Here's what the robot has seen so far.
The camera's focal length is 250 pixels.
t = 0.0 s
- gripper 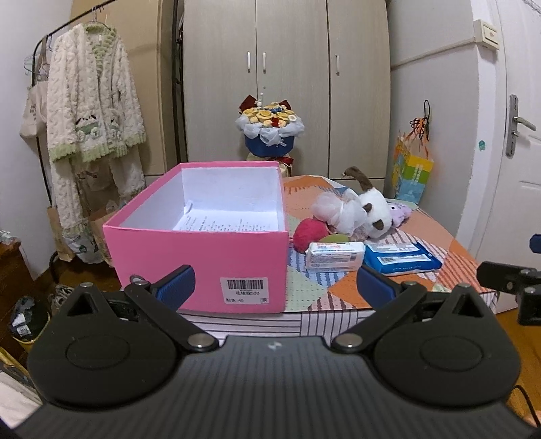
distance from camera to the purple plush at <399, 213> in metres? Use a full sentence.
In this image, the depth of the purple plush at <399, 213> is roughly 0.451 meters.

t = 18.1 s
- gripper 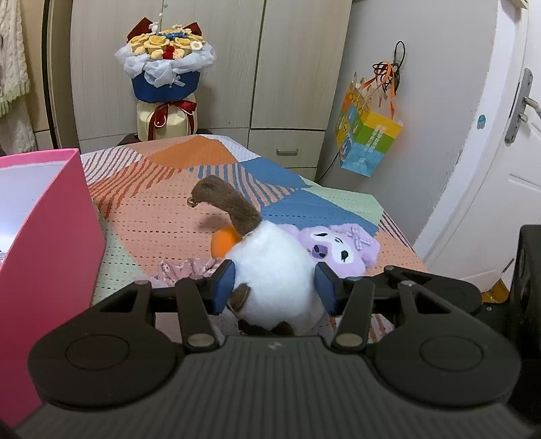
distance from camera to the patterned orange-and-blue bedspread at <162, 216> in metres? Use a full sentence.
The distance between the lens and the patterned orange-and-blue bedspread at <162, 216> is 0.250 meters.

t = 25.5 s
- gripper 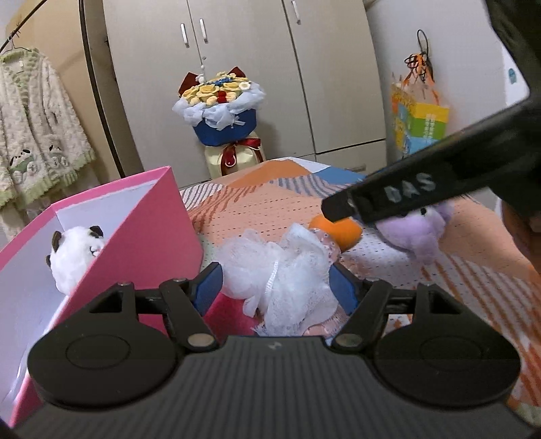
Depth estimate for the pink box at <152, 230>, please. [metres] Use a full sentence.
The picture puts the pink box at <152, 230> at a depth of 0.174 meters.

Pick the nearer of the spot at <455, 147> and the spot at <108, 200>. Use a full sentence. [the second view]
From the camera's viewpoint, the closer of the spot at <455, 147> and the spot at <108, 200> is the spot at <108, 200>.

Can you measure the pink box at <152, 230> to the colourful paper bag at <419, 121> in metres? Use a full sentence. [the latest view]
A straight line from the pink box at <152, 230> to the colourful paper bag at <419, 121> would be 0.675 meters long.

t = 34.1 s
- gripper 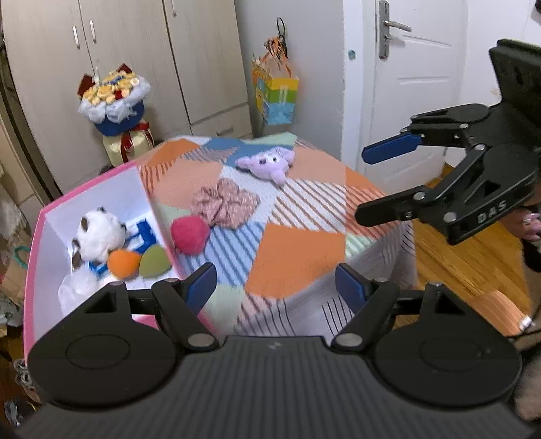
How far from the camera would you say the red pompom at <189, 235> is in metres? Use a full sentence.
The range from the camera to the red pompom at <189, 235> is 0.338 meters.

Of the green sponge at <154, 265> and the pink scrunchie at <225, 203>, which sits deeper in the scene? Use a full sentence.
Comparing how far the green sponge at <154, 265> and the pink scrunchie at <225, 203> are from the camera, the farther is the pink scrunchie.

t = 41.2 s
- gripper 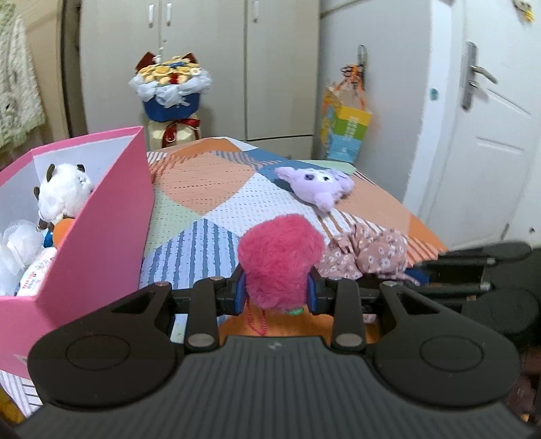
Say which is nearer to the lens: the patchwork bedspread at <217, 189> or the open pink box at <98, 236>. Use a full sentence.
Of the patchwork bedspread at <217, 189> and the open pink box at <98, 236>, the one in front from the camera's view is the open pink box.

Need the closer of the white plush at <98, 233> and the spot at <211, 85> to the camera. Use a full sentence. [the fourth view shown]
The white plush at <98, 233> and the spot at <211, 85> differ in depth, and the closer of them is the white plush at <98, 233>.

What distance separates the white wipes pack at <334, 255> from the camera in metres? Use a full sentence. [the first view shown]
The camera sees the white wipes pack at <334, 255> at a depth of 0.327 meters.

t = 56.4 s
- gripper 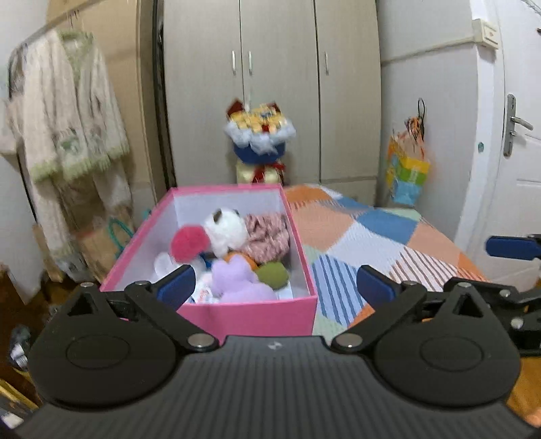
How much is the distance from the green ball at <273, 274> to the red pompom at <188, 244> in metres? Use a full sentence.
The distance separating the green ball at <273, 274> and the red pompom at <188, 244> is roughly 0.125 meters.

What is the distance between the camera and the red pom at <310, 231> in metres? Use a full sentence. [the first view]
By my estimate, the red pom at <310, 231> is 0.387 meters from the camera.

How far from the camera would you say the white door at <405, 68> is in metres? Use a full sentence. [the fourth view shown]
From the lens, the white door at <405, 68> is about 0.780 meters away.

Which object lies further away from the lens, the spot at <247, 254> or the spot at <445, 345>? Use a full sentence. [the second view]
Measured from the camera, the farther of the spot at <247, 254> and the spot at <445, 345> is the spot at <247, 254>.

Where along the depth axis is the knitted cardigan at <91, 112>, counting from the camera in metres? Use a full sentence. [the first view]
The picture puts the knitted cardigan at <91, 112> at a depth of 0.791 meters.

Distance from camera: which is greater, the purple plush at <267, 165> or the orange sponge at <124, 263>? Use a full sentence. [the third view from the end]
Comparing how far the purple plush at <267, 165> and the orange sponge at <124, 263> are from the camera, the farther is the purple plush.

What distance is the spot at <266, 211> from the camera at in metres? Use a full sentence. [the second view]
The camera sees the spot at <266, 211> at a depth of 0.277 meters.

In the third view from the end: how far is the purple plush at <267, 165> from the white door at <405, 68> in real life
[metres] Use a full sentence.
The estimated distance from the purple plush at <267, 165> to the white door at <405, 68> is 0.785 meters.

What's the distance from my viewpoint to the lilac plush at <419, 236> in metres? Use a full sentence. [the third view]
The camera is separated from the lilac plush at <419, 236> by 0.191 meters.

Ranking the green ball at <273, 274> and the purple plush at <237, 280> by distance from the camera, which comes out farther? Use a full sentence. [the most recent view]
Between the green ball at <273, 274> and the purple plush at <237, 280>, the object deeper in the scene is the green ball.

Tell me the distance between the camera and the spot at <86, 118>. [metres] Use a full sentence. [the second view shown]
The picture puts the spot at <86, 118> at a depth of 0.700 meters.

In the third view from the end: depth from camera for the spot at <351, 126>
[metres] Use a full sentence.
The range from the camera to the spot at <351, 126> is 0.827 meters.

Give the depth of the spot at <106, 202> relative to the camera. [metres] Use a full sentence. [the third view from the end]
The camera is separated from the spot at <106, 202> by 0.363 meters.

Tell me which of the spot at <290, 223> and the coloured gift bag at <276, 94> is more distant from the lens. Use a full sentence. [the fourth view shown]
Ranking the spot at <290, 223> and the coloured gift bag at <276, 94> by depth, the farther comes out as the coloured gift bag at <276, 94>.

